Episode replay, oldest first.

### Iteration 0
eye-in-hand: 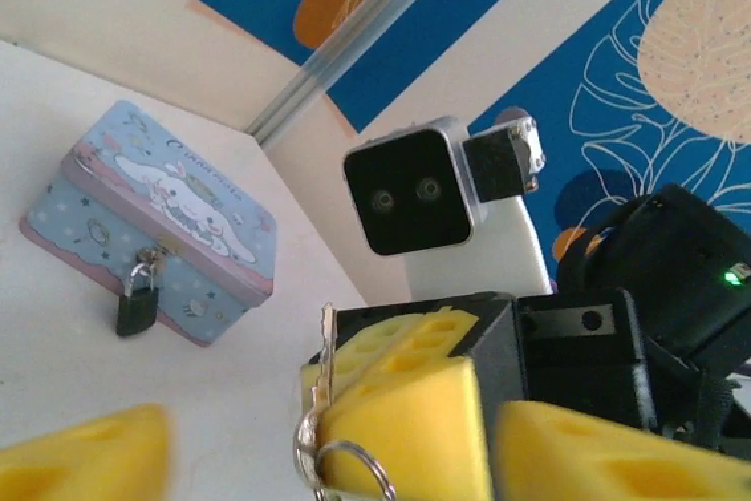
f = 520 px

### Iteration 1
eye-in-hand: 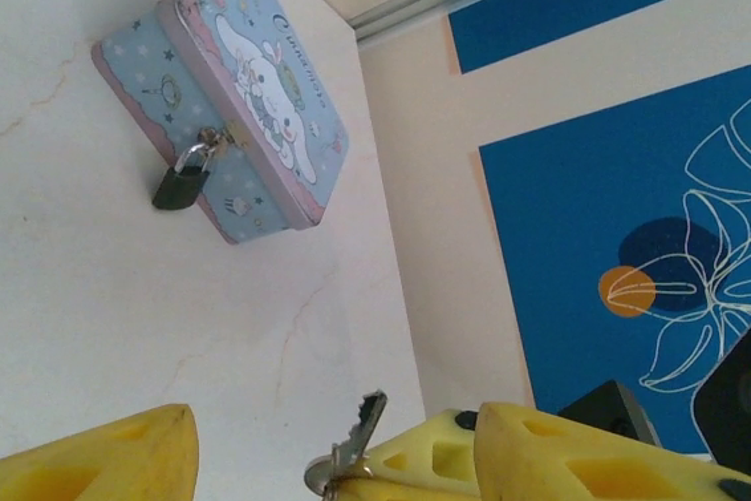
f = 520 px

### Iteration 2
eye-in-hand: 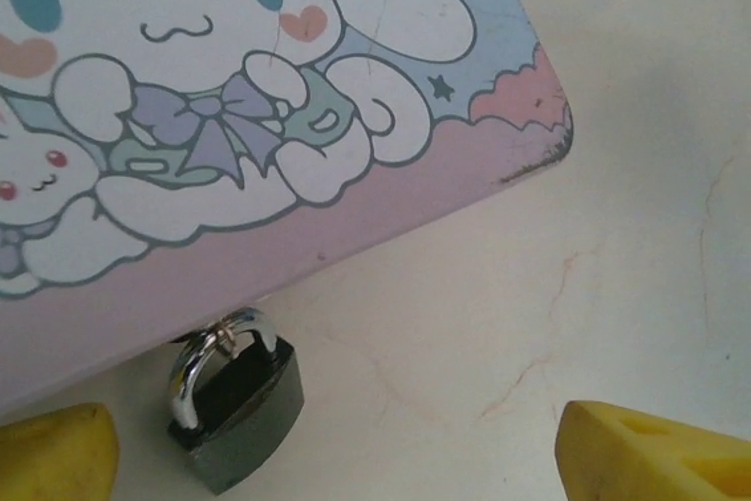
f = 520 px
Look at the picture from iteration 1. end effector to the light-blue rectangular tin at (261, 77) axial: 293 millimetres
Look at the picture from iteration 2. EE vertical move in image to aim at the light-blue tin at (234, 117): Up
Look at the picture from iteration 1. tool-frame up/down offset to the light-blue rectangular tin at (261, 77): Up by 16 millimetres
